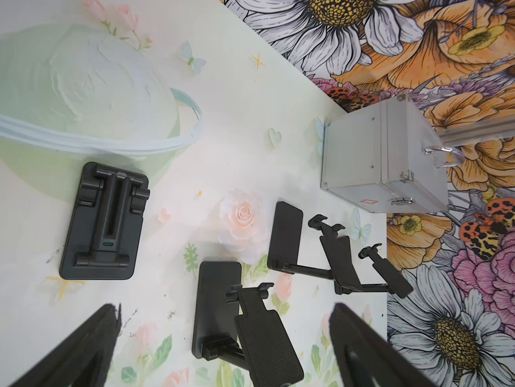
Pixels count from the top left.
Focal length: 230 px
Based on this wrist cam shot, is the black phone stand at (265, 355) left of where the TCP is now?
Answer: No.
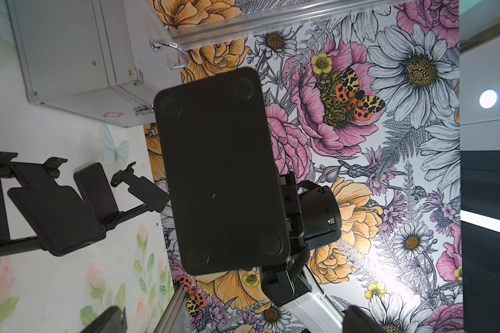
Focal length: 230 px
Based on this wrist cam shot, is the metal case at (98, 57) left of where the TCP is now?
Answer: Yes.
